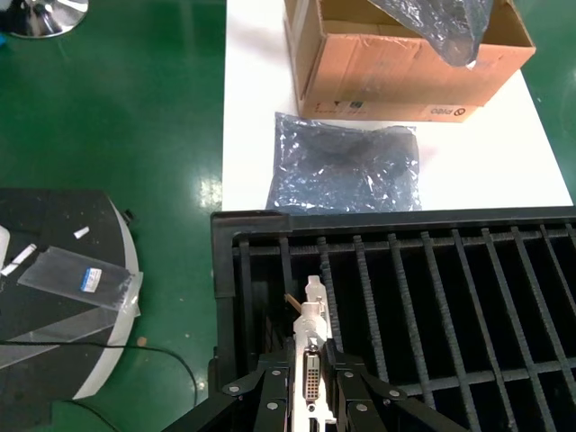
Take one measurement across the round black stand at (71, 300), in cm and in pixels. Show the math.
Actual size ≈ 46.8 cm
Edge pixels: (71, 190), (71, 399)
Apparent size = 399 - 190 = 209 px
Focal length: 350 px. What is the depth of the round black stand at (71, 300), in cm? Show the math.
Depth = focal length × actual size / apparent size = 350 × 46.8 / 209 = 78.4 cm
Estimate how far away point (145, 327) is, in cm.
102.3
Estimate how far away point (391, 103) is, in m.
0.559
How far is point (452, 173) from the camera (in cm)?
58.3
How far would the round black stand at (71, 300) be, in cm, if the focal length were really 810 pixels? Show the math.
Depth = focal length × actual size / apparent size = 810 × 46.8 / 209 = 181.4 cm
